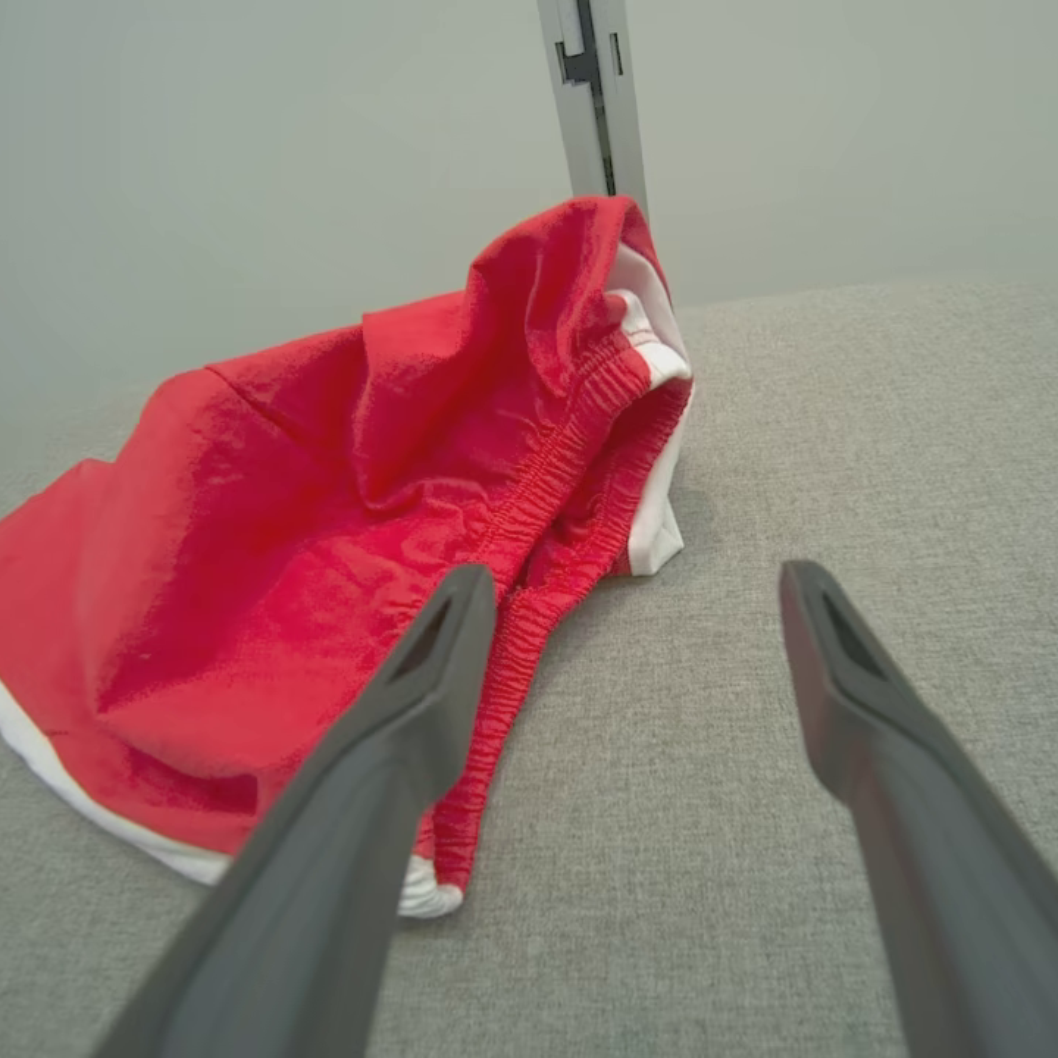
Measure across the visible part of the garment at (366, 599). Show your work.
True size ≈ 21.8 cm
Endpoints: (89, 817), (682, 353)
Apparent size = √((682 - 89)² + (817 - 353)²) = 753 px
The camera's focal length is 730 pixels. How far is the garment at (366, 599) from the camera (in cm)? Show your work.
Depth = focal length · true size / apparent size = 730 · 21.8 / 753 = 21.1 cm
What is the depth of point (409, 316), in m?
0.236
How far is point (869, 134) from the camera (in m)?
0.713
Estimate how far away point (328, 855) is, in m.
0.064
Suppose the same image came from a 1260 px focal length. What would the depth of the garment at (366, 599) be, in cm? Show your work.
Depth = focal length · true size / apparent size = 1260 · 21.8 / 753 = 36.5 cm
